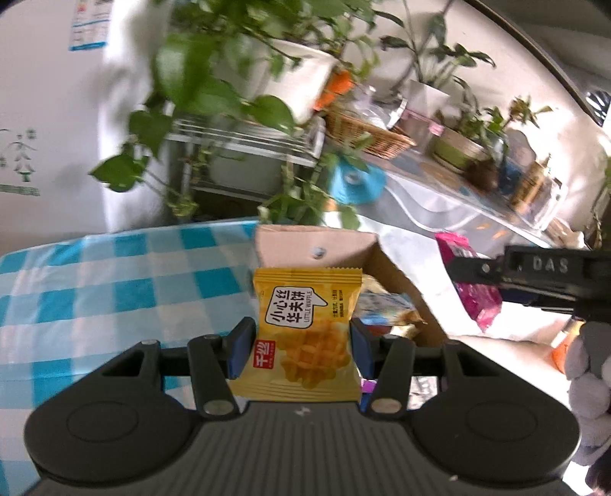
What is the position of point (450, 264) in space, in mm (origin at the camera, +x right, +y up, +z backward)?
(102, -6, -178)

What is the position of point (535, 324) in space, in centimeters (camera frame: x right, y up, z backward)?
(89.5, -26.3, -78.8)

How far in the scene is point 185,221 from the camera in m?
0.673

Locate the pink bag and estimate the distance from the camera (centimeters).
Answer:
(471, 289), 17.1 centimeters

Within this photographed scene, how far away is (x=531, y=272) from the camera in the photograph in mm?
102

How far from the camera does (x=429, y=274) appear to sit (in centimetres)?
62.6

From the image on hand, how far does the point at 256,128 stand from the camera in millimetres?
382

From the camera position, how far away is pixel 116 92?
273 millimetres

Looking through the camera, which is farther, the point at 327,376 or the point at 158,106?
the point at 158,106

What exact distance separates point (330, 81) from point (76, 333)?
0.530m

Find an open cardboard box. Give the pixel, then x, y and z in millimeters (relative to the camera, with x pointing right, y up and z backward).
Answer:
(324, 244), at (31, 16, -386)

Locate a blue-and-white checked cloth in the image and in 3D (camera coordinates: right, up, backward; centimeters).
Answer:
[115, 282], at (-24.4, -3.4, -31.3)

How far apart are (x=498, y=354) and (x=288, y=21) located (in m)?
1.093

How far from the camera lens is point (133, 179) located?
0.276 metres

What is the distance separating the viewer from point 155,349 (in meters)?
0.084

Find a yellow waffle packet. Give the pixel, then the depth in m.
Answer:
(305,328), 0.137 m

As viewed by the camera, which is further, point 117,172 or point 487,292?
point 117,172

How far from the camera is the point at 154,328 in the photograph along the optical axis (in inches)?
10.98

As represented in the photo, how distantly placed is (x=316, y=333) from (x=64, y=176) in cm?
43.4

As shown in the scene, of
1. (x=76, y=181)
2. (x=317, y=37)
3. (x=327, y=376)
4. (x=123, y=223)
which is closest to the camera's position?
(x=327, y=376)

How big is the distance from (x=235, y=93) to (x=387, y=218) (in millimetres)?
365
